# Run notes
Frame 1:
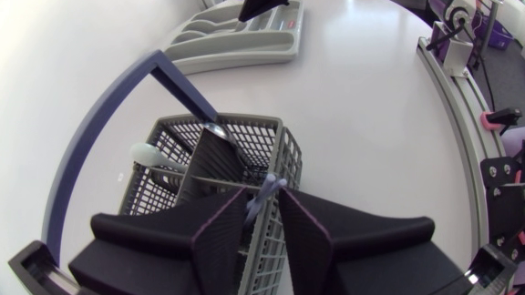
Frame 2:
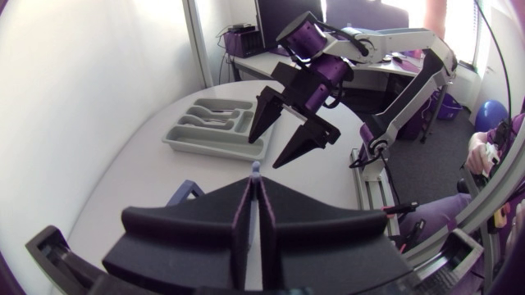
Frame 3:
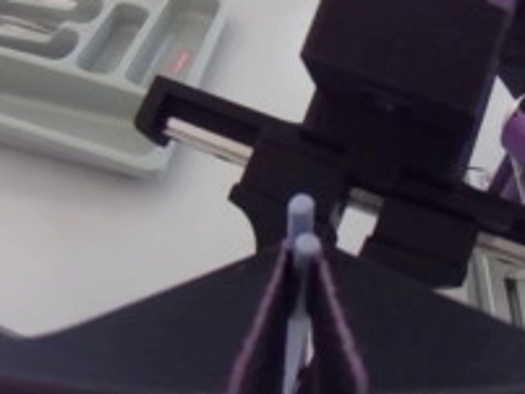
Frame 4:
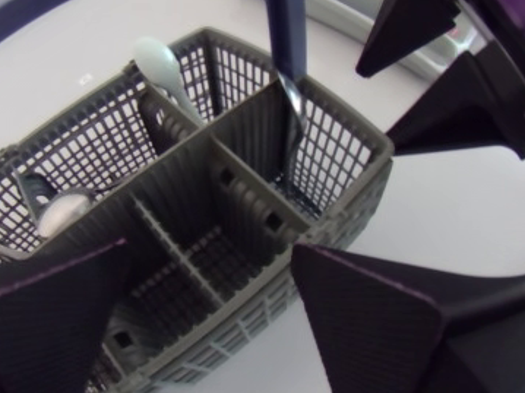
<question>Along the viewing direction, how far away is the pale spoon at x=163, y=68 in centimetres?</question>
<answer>~17.9 cm</answer>
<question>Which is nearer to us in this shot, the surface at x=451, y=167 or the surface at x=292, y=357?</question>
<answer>the surface at x=292, y=357</answer>
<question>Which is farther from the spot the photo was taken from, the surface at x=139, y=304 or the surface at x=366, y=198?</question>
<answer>the surface at x=139, y=304</answer>
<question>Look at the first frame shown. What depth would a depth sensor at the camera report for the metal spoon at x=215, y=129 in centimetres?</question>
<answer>~18.1 cm</answer>
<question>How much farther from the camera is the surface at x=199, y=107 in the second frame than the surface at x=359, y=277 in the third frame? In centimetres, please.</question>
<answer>64.6 cm</answer>
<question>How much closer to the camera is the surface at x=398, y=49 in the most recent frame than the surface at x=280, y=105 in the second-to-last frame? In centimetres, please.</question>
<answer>40.3 cm</answer>
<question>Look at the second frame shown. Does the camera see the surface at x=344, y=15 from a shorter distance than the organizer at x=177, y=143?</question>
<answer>no</answer>
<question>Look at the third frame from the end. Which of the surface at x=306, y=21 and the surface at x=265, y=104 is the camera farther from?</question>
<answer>the surface at x=265, y=104</answer>
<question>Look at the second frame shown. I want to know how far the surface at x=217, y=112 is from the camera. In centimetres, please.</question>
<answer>~73.5 cm</answer>
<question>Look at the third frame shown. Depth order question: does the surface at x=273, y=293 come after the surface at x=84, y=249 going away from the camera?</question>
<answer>no</answer>
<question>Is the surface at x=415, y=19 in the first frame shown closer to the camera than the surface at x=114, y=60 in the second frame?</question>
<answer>yes</answer>
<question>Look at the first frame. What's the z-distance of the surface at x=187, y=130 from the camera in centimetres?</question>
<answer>~22.2 cm</answer>
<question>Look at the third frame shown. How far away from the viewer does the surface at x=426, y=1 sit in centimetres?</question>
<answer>~12.5 cm</answer>
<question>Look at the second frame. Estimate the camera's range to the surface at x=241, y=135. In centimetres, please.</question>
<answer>~58.5 cm</answer>
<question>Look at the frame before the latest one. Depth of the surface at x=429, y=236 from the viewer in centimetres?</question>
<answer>~16.7 cm</answer>
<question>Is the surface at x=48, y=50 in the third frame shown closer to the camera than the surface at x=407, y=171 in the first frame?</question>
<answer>no</answer>
